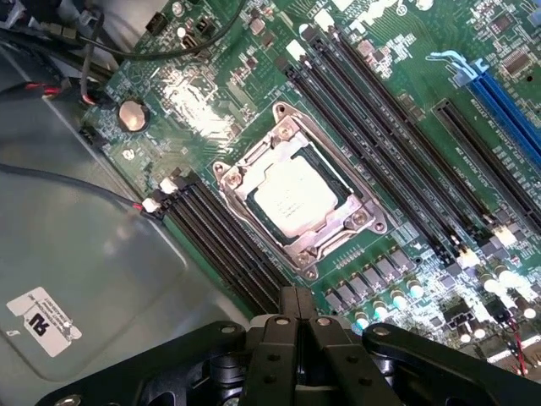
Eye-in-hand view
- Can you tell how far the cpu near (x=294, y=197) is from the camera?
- 21 cm
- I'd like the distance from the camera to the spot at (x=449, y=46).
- 18 cm
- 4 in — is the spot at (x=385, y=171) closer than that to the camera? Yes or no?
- No
